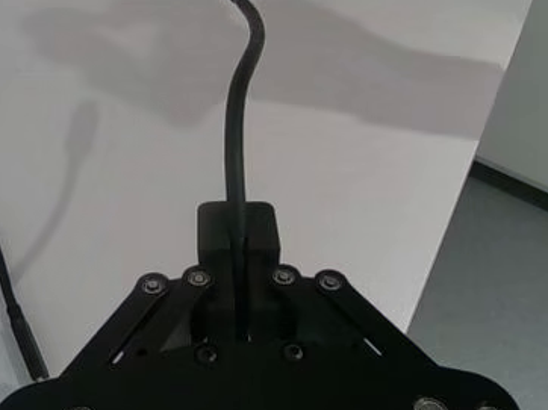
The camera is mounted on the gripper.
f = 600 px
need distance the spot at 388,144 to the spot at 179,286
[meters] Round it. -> ~0.24 m
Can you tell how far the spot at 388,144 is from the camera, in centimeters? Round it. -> ~37 cm
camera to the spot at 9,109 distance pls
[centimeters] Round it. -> ~33 cm
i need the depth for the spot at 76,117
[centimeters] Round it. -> ~33 cm
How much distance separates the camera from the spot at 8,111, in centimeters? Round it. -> ~32 cm
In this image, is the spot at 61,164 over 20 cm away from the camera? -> Yes
